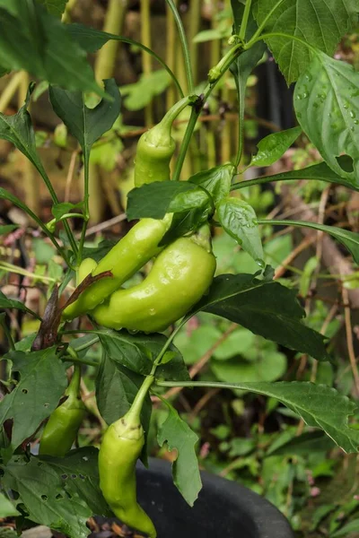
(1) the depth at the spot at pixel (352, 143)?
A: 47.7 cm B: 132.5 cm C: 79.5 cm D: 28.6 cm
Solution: C
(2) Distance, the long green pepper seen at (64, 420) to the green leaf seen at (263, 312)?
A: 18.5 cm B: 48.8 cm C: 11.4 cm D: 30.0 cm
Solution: A
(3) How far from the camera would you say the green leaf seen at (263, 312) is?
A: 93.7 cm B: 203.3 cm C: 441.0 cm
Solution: A
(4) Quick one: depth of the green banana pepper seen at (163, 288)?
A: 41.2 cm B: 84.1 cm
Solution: B
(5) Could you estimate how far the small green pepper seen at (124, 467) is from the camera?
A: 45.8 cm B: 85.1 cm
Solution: B
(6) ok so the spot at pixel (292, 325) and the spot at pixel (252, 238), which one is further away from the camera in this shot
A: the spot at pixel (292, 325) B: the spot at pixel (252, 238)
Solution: A
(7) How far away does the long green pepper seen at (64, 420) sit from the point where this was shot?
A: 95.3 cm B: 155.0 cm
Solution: A
